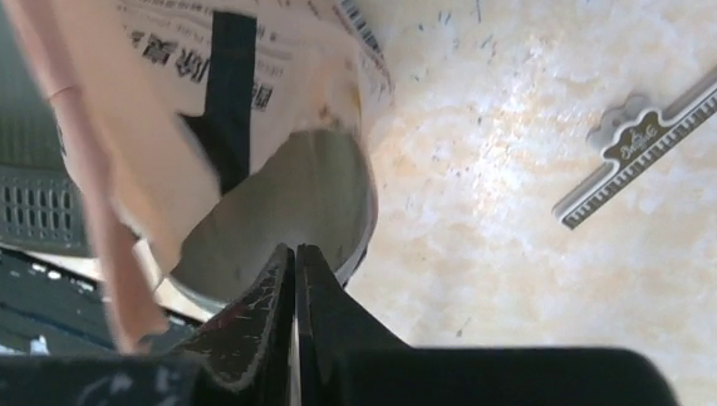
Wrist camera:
Operator: Is the distance from the camera to point (399, 94) greater than the distance to point (241, 87)? True or false?
Robot: True.
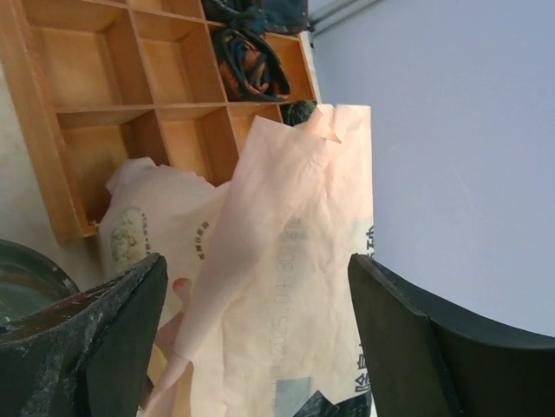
Operator: Is the distance from the camera to point (318, 248) greater than the distance to point (478, 216)? True or false?
Robot: False.
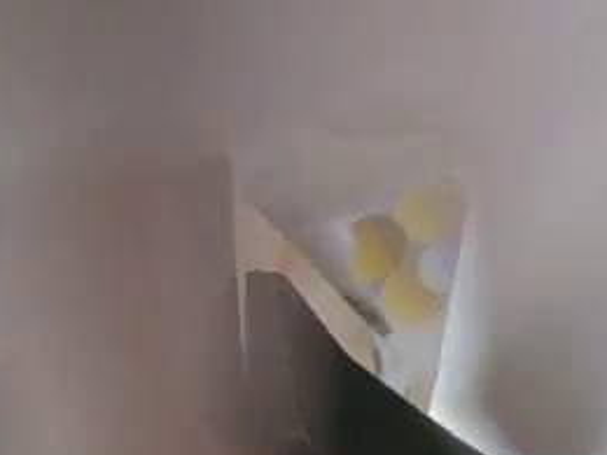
Operator: Is the distance from the camera to point (138, 129) greater than the distance to point (449, 414)? True or false?
Robot: False.
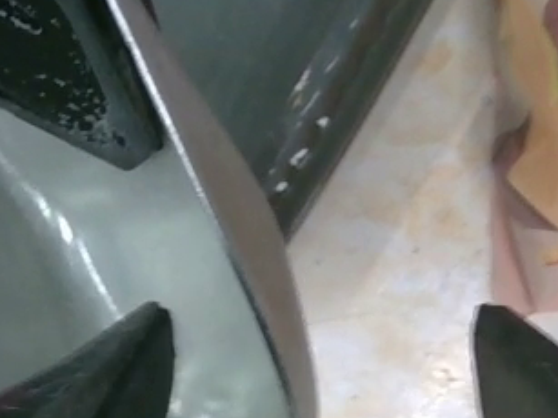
Operator: Is the distance from the camera to point (215, 157) greater than the distance to point (440, 317)? True or false?
Robot: False.
